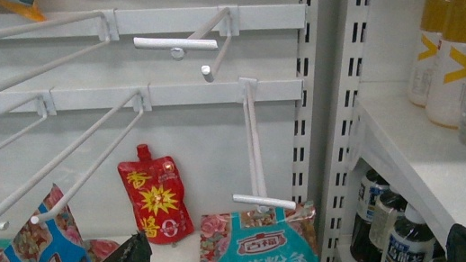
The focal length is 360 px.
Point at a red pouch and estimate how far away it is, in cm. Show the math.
Location: (152, 181)
Opposite edges: (131, 202), (183, 184)
Span in pixels = sqrt((183 - 131)^2 + (202 - 184)^2) = 55 px
True span: about 8.8 cm
Depth = focal length * true span / span in pixels = 360 * 8.8 / 55 = 57.6 cm
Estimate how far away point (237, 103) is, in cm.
54.4
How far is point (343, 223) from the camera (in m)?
0.691
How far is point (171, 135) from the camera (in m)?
0.558
